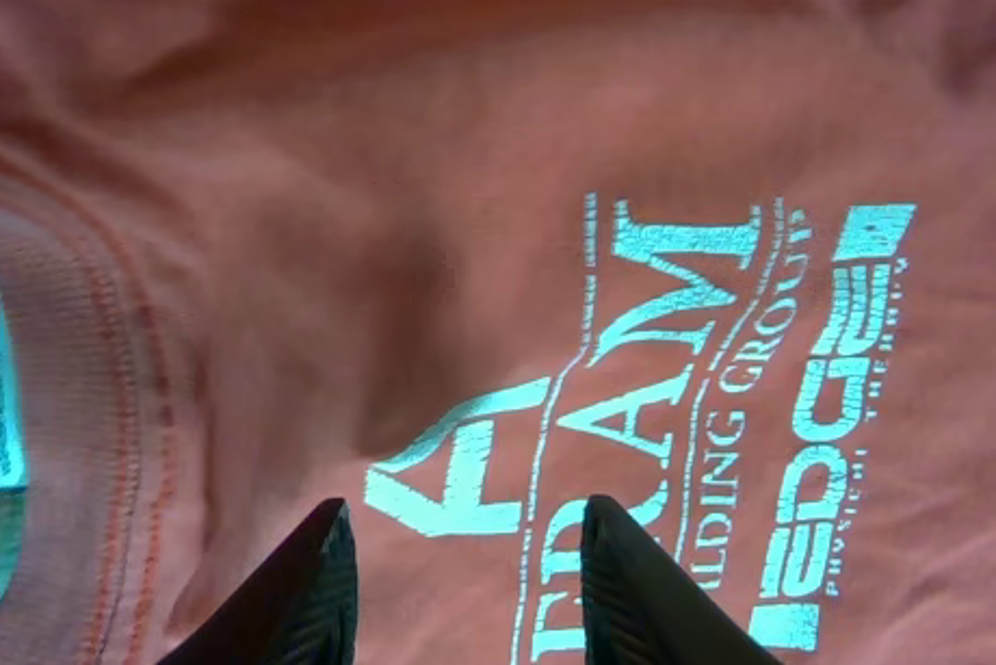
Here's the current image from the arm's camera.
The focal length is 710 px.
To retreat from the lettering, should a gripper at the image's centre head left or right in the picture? left
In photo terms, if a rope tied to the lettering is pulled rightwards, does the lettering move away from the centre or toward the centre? away from the centre
